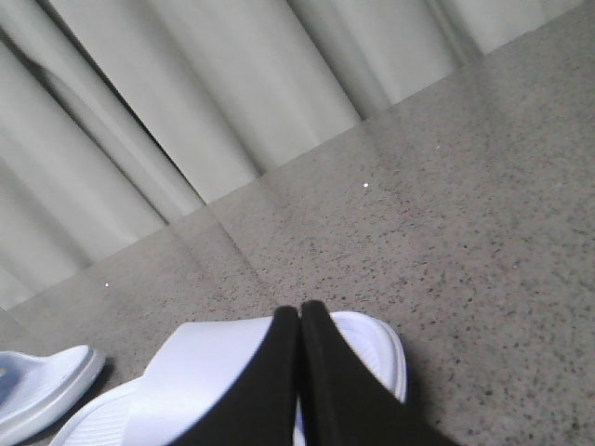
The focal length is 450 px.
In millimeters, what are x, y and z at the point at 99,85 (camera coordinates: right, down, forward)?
(-273, -174, 622)

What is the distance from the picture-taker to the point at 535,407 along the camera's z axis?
0.176m

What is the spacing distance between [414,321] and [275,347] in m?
0.175

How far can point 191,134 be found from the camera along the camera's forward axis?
64.1 cm

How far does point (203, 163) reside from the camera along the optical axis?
0.660m

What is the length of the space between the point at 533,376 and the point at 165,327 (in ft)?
1.026

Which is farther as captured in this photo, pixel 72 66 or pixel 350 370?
pixel 72 66

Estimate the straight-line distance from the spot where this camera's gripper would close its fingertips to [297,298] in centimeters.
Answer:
21.5

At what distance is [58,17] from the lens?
1.945ft

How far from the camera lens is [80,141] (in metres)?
0.658

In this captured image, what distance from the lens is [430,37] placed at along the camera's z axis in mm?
572

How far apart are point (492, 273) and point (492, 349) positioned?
5.2 cm

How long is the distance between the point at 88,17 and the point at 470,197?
0.518 meters

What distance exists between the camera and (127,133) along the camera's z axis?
643 millimetres

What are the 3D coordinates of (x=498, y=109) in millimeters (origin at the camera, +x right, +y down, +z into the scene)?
(178, -94, 413)

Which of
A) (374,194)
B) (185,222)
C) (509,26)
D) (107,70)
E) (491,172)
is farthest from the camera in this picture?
(185,222)

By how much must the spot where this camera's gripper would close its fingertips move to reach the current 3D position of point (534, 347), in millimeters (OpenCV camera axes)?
(99, 26, 79)

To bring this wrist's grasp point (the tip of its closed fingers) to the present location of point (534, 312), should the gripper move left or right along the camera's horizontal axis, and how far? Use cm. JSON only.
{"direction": "right", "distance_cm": 10.7}

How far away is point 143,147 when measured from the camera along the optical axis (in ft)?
2.142

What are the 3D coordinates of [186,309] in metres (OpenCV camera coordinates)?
(-0.105, 0.088, 0.416)

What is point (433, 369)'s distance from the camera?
216 millimetres

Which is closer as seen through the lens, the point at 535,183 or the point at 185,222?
the point at 535,183

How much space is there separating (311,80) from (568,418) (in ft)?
1.664

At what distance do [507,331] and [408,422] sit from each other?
0.553 feet

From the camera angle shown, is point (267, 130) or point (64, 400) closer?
point (64, 400)

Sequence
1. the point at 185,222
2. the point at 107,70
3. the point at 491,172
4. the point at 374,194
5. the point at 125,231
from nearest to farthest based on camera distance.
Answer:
the point at 491,172
the point at 374,194
the point at 107,70
the point at 185,222
the point at 125,231

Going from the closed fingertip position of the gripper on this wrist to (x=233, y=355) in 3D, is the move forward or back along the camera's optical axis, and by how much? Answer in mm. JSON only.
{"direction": "forward", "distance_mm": 105}
